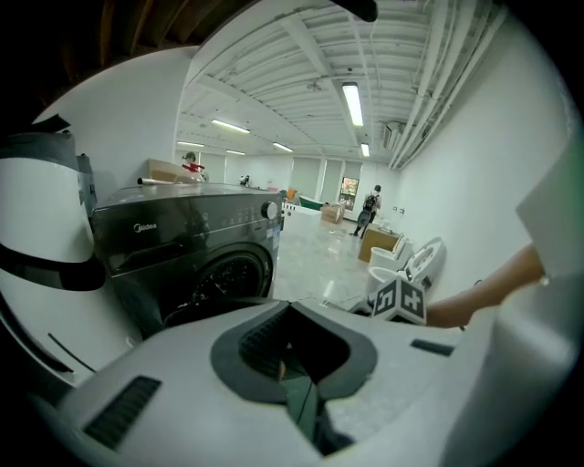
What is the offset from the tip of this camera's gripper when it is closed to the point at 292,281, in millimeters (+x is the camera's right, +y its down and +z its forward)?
(19, 570, 1636)

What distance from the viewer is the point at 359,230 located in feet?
13.376

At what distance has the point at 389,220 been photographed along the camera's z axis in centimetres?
412.9

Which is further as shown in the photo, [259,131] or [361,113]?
[259,131]

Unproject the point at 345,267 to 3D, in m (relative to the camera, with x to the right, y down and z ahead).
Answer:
(0.935, 0.575, 2.208)

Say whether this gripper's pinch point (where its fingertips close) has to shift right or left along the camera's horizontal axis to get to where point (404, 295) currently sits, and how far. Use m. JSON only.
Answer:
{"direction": "right", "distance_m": 0.157}

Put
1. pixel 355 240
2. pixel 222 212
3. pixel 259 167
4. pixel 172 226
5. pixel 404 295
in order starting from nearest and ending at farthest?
pixel 404 295 → pixel 172 226 → pixel 222 212 → pixel 355 240 → pixel 259 167

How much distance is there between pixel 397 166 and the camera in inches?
150.82

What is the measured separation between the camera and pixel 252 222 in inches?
17.72

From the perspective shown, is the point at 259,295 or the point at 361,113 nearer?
the point at 259,295

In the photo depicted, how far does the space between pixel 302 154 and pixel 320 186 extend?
57.88 inches

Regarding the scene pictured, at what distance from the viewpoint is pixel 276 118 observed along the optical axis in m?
2.789

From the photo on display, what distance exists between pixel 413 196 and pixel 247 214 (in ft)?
11.376

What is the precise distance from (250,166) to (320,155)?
287.2 cm

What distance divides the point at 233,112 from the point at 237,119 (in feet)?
1.508

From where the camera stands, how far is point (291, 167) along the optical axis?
507.7 cm

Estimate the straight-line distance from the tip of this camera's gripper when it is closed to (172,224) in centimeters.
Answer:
30.1

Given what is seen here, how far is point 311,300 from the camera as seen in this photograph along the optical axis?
1461 millimetres

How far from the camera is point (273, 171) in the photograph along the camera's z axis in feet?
17.074

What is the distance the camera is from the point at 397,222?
3.265 metres

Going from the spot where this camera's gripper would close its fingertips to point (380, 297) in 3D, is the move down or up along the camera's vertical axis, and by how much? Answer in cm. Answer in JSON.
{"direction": "down", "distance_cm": 5.4}

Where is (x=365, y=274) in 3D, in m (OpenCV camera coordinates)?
(1.258, 0.673, 2.087)

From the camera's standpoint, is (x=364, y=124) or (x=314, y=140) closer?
(x=364, y=124)

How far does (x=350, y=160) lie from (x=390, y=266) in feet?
14.067

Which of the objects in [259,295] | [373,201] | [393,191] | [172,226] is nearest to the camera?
[172,226]

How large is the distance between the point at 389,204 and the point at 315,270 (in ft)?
13.974

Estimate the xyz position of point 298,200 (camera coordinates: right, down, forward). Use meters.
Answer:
(0.348, -1.394, 5.537)
